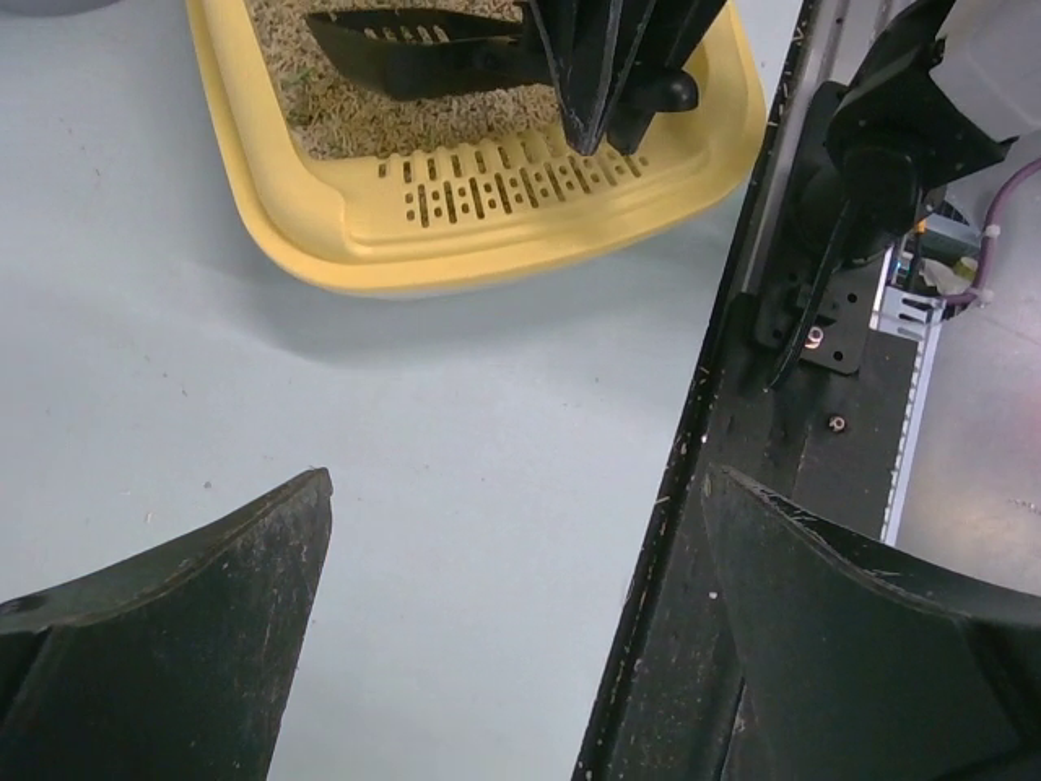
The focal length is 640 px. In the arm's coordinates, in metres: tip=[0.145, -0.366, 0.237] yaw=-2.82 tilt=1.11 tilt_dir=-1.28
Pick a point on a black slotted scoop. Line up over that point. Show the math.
Black slotted scoop: at (402, 52)
Going straight down, the gripper lands at: (502, 515)
Gap right in the image ≈ -0.048 m
Gap up in the image ≈ 0.201 m
Image right, in the arm's axes = (cos(yaw), sin(yaw)) = (cos(-2.82), sin(-2.82)) = (-0.949, -0.316)
Image up, in the arm's axes = (-sin(yaw), cos(yaw)) = (0.316, -0.949)
Move = gap right × image right + gap up × image up = -0.048 × (-0.949, -0.316) + 0.201 × (0.316, -0.949) = (0.109, -0.176) m
New position = tip + move = (0.145, -0.366) + (0.109, -0.176) = (0.254, -0.542) m
Length of the move = √(0.109² + (-0.176)²) = 0.207 m
Lined up to begin with (within 0.02 m)? 0.207 ≥ 0.02, so no
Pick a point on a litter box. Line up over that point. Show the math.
Litter box: at (493, 210)
Going straight down, the gripper lands at: (502, 515)
Gap right in the image ≈ -0.006 m
Gap up in the image ≈ 0.138 m
Image right, in the arm's axes = (cos(yaw), sin(yaw)) = (cos(-2.82), sin(-2.82)) = (-0.949, -0.316)
Image up, in the arm's axes = (-sin(yaw), cos(yaw)) = (0.316, -0.949)
Move = gap right × image right + gap up × image up = -0.006 × (-0.949, -0.316) + 0.138 × (0.316, -0.949) = (0.049, -0.129) m
New position = tip + move = (0.145, -0.366) + (0.049, -0.129) = (0.194, -0.495) m
Length of the move = √(0.049² + (-0.129)²) = 0.138 m
Lined up to begin with (within 0.02 m)? 0.138 ≥ 0.02, so no
